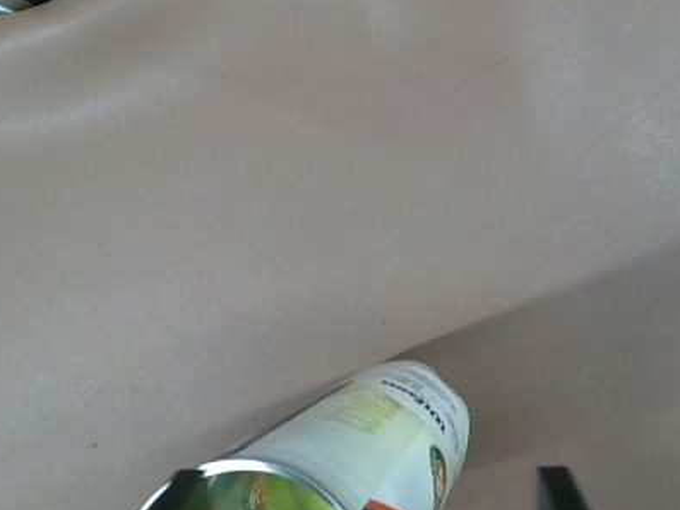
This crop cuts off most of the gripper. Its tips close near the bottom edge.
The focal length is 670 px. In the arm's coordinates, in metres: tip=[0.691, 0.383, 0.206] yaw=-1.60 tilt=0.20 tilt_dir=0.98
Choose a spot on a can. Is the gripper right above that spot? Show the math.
Can: pixel (372, 433)
Spot straight below the gripper: (459, 350)
Gap right in the picture ≈ -0.014 m
Gap up in the picture ≈ -0.003 m
Picture right, in the arm's axes = (cos(yaw), sin(yaw)) = (cos(-1.60), sin(-1.60)) = (-0.029, -1.000)
Picture up, in the arm's axes = (-sin(yaw), cos(yaw)) = (1.000, -0.029)
Move = gap right × picture right + gap up × picture up = -0.014 × (-0.029, -1.000) + (-0.003) × (1.000, -0.029) = (-0.003, 0.014) m
Goal = tip + move = (0.691, 0.383) + (-0.003, 0.014) = (0.688, 0.397) m
Length of the move = √((-0.003)² + 0.014²) = 0.014 m
Lined up (within 0.02 m)? 0.014 < 0.02, so yes
